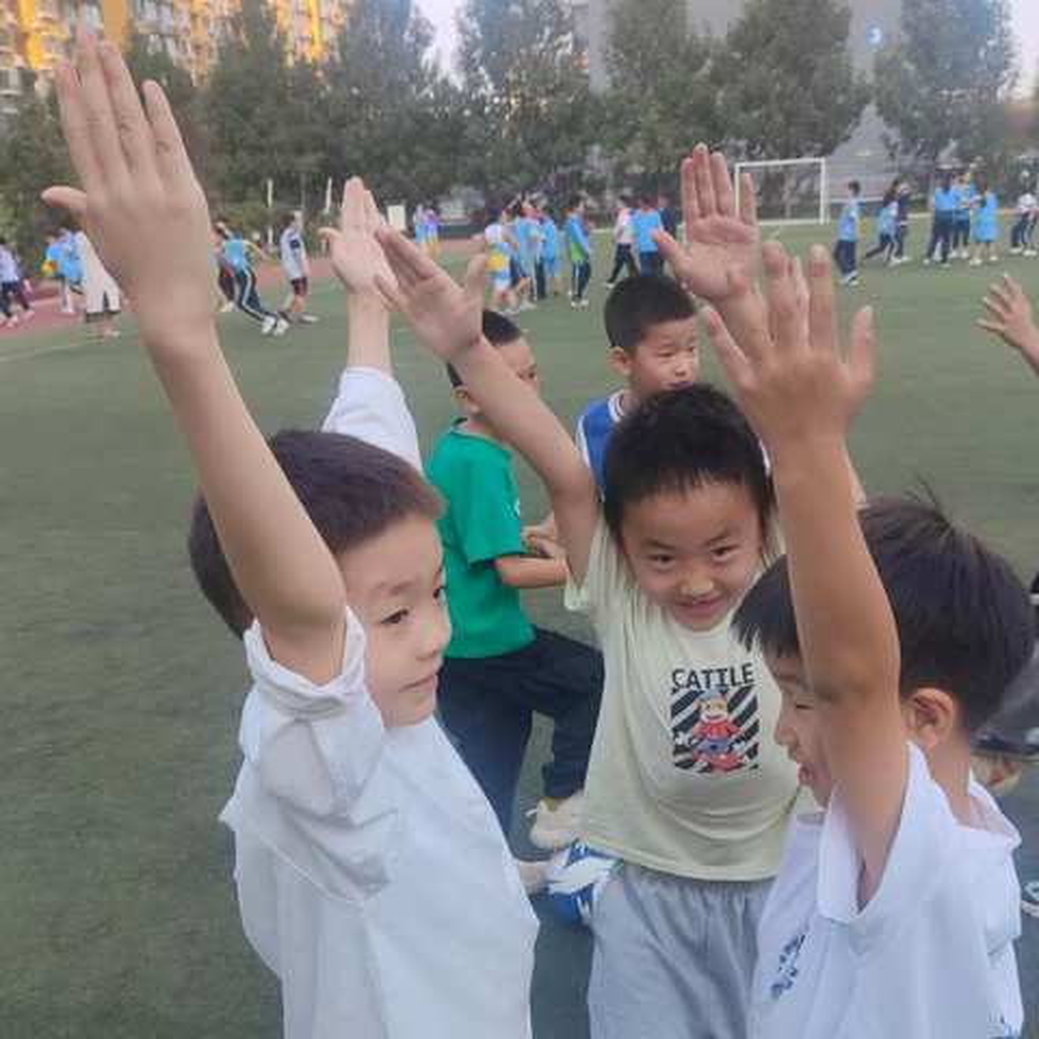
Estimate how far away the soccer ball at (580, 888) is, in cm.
289.3
